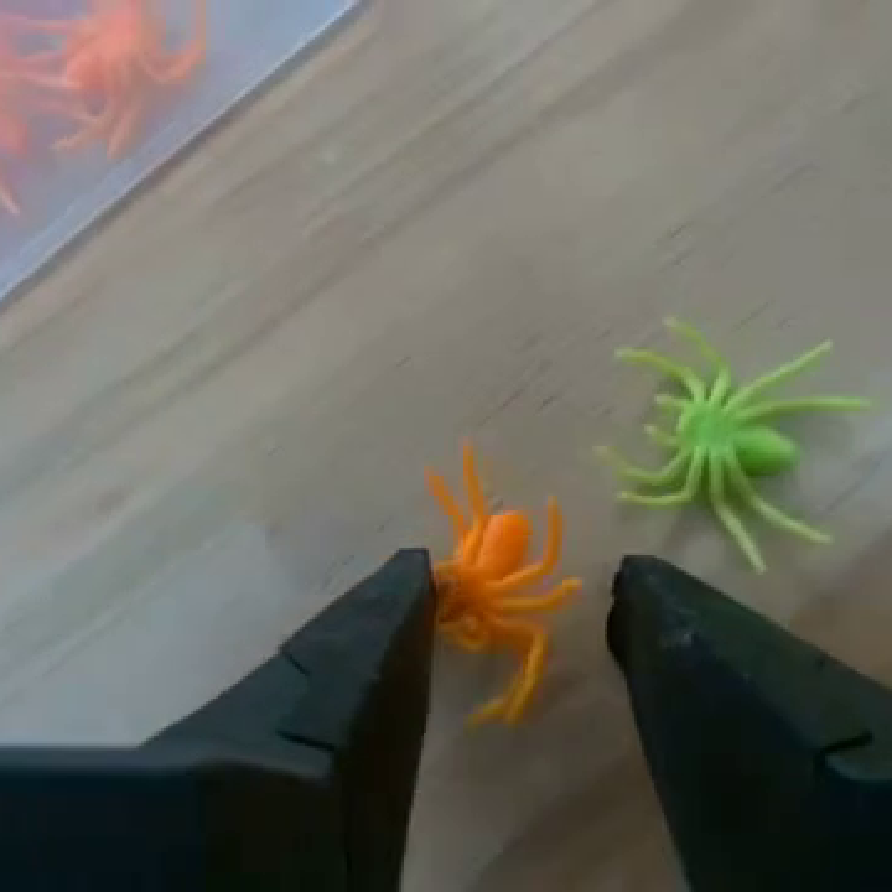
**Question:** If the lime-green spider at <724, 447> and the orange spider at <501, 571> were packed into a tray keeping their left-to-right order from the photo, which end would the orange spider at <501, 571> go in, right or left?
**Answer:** left

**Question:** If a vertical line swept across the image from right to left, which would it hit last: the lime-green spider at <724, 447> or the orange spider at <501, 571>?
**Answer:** the orange spider

